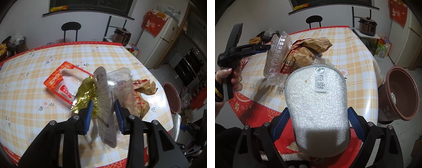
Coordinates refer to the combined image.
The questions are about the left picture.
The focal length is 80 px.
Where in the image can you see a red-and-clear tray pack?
(62, 82)

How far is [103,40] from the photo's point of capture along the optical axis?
1377mm

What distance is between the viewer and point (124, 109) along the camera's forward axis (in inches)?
3.73

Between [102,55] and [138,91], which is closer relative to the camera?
[138,91]

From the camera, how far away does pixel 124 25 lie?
1.22 m

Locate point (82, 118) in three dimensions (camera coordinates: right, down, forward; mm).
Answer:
(-23, 39, 78)

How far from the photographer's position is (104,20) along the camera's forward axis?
1024 mm

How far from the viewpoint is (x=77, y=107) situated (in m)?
0.18

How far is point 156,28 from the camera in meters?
0.96

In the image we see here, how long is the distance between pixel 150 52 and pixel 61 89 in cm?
164.9

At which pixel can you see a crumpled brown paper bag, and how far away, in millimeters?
(141, 98), 194 millimeters

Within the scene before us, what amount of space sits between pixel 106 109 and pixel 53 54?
0.41 metres

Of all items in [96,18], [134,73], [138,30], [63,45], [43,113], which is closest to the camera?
[43,113]

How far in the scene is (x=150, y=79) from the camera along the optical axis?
35.2cm

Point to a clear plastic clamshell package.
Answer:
(111, 93)

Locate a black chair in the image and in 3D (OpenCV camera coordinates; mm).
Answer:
(71,28), at (-387, -648, 727)

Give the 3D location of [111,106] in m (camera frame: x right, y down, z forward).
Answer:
(0.011, 0.035, 0.114)

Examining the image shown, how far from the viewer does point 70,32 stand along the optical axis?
990 millimetres

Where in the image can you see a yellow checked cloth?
(32,72)

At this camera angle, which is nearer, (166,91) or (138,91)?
(138,91)

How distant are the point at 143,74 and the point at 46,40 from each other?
1366 mm

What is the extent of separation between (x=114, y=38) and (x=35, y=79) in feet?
4.02
